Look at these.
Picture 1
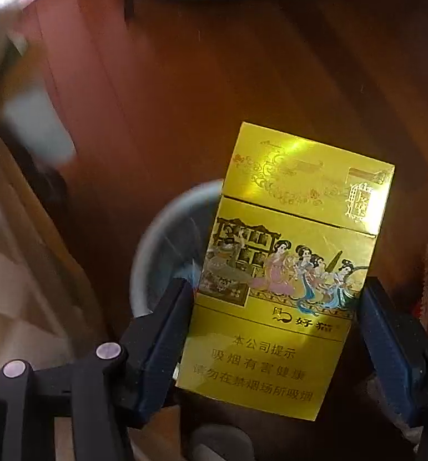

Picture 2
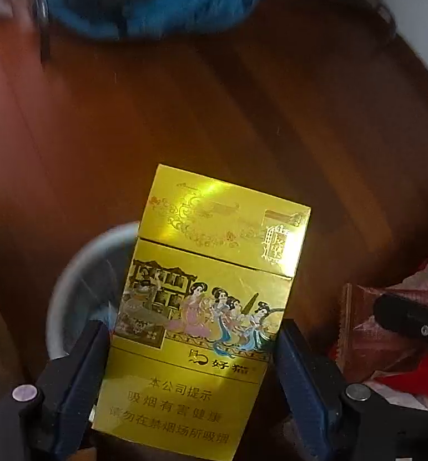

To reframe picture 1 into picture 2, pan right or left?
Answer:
right
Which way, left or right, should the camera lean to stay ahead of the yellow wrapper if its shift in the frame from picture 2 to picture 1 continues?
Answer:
right
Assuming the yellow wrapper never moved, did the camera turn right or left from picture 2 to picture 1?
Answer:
left
